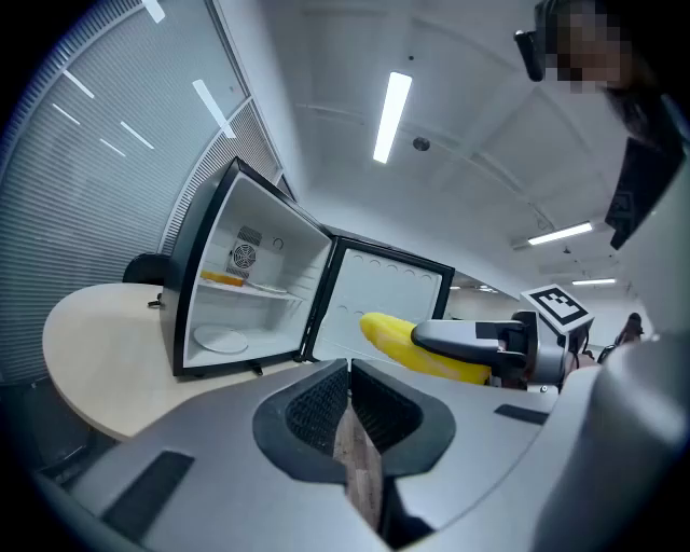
The depth of the spot at pixel 335,204 is 3.2m.
The camera is separated from the spot at pixel 381,147 by 1.7m.
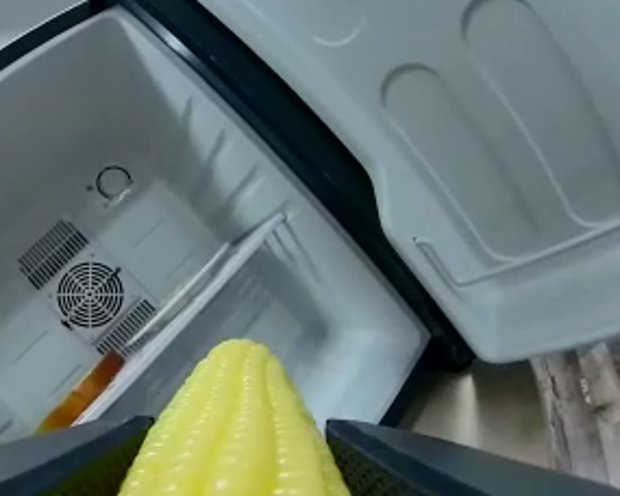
The depth of the spot at pixel 172,164 is 0.4m.
The camera is separated from the spot at pixel 18,375 by 0.3m.
